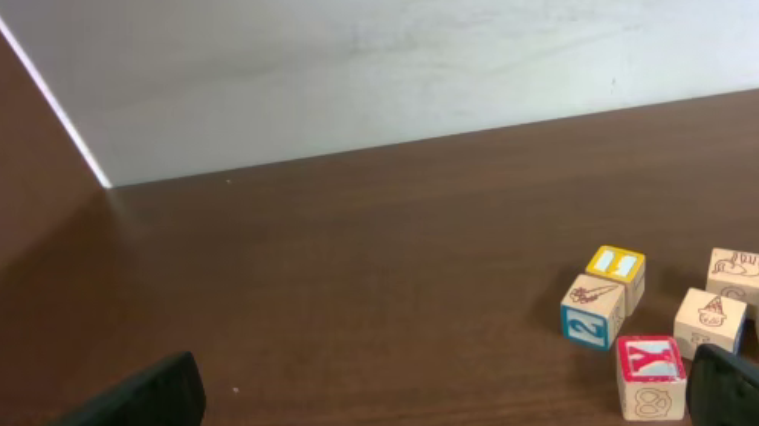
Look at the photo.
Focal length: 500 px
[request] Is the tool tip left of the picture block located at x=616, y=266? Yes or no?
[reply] Yes.
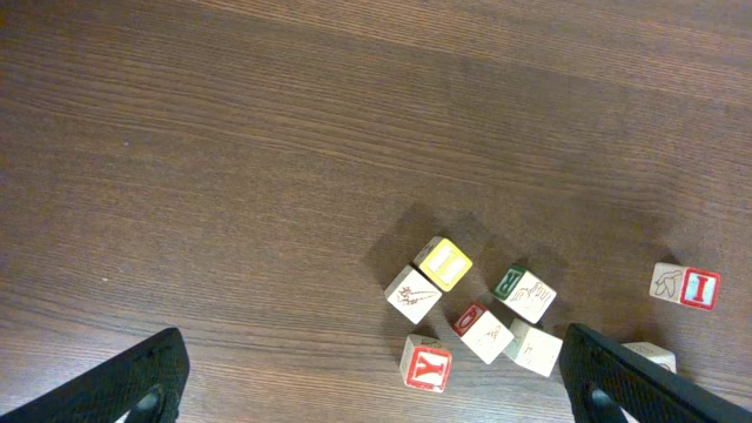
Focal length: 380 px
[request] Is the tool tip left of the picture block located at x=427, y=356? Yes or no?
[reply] Yes.
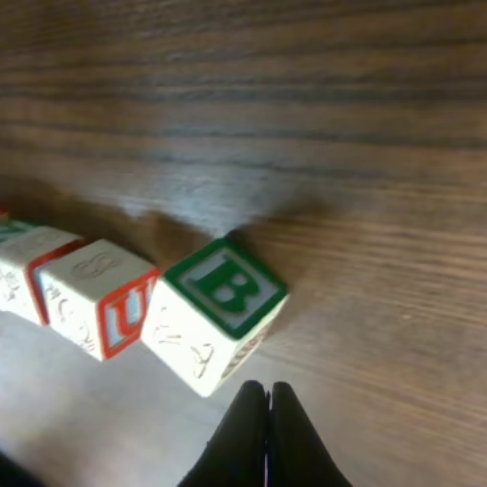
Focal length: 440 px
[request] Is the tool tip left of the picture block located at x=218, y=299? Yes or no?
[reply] No.
